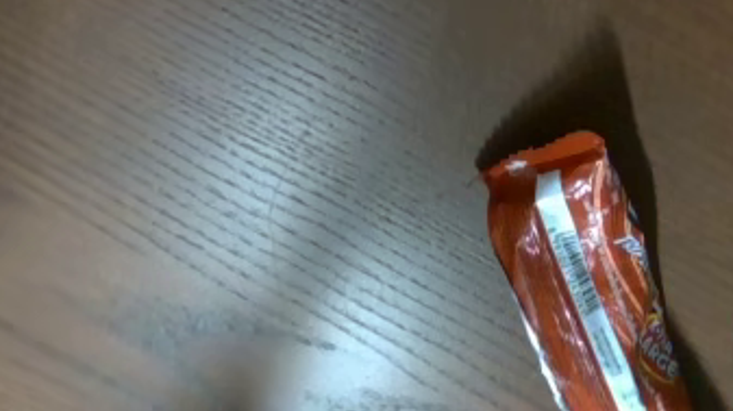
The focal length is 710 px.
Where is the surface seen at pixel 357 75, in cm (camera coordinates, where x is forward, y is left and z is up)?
(25.1, 0.3, 4.5)

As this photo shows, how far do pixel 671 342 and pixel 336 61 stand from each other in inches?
6.67

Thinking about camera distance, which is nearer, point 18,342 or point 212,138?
point 212,138

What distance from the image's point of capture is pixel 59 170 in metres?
0.283

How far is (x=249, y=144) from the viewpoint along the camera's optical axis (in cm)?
26.7

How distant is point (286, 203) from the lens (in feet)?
0.902

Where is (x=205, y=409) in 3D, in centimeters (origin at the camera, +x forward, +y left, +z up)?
(32.5, 7.5, -9.6)

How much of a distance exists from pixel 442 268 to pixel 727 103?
115mm

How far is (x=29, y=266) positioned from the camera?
305mm

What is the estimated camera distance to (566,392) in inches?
10.02

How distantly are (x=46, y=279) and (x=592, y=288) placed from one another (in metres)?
0.227

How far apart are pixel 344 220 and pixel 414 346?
0.064m

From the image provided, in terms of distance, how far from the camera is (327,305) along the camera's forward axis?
0.292 metres

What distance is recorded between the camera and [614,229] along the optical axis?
23.2 cm

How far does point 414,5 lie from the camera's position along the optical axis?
0.239 metres

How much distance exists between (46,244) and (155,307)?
5.3 centimetres

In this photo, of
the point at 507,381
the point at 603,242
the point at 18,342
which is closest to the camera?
the point at 603,242

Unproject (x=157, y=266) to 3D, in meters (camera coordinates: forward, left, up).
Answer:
(0.296, 0.088, -0.026)

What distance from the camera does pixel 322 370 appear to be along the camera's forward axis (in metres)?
0.306

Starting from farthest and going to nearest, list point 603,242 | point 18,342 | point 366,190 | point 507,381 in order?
point 18,342
point 507,381
point 366,190
point 603,242

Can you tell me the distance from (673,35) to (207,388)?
238 mm

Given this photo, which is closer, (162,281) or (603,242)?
(603,242)
